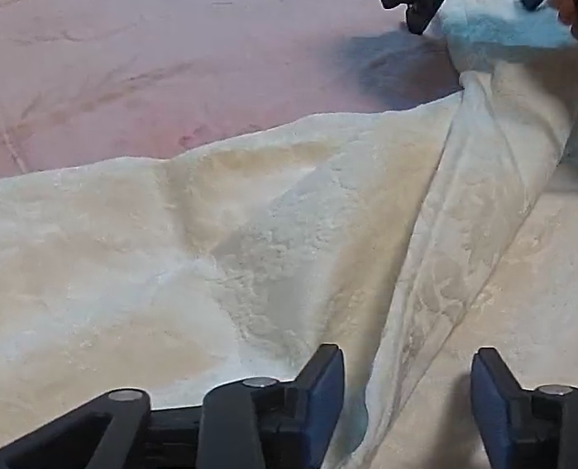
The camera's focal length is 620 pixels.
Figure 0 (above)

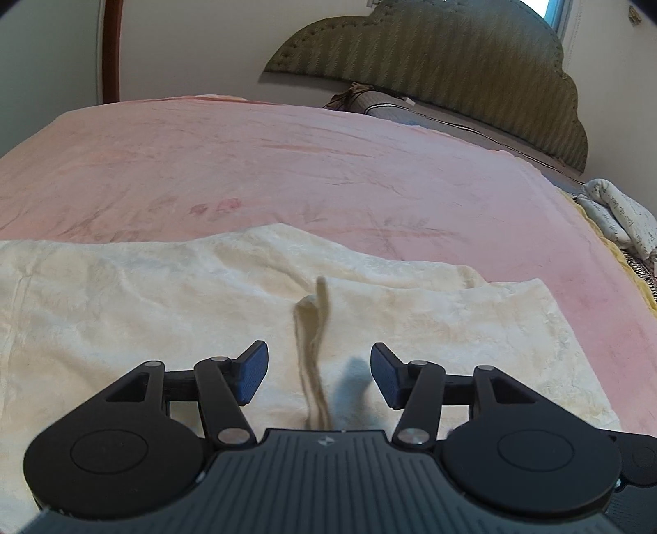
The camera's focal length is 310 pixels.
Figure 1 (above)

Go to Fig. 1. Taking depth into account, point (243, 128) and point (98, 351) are 39 cm apart.
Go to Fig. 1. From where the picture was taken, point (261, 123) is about 45 cm away.
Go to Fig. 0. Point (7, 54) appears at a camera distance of 31 cm.
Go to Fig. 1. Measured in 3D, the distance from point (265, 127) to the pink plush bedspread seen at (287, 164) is 13 cm.
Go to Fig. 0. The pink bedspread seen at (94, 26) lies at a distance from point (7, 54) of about 5 cm.
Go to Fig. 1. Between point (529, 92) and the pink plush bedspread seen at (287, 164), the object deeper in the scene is point (529, 92).
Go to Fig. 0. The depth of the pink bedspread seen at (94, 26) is 33 cm.
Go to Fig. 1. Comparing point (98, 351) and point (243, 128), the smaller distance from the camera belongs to point (98, 351).
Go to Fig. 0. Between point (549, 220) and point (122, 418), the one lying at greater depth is point (549, 220).
